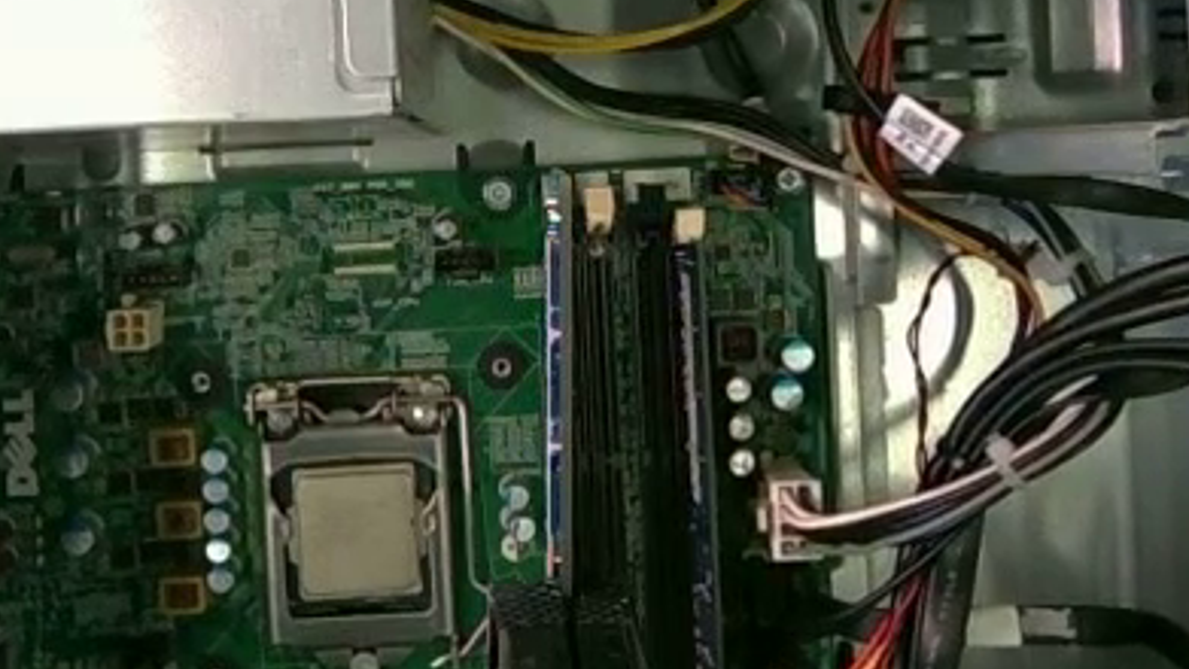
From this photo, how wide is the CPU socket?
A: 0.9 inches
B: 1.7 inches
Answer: B
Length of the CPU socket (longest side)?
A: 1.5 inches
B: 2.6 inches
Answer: B
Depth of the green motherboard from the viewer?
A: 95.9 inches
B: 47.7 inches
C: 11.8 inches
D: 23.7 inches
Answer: C
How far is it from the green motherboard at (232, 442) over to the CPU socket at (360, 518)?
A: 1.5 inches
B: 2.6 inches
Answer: A
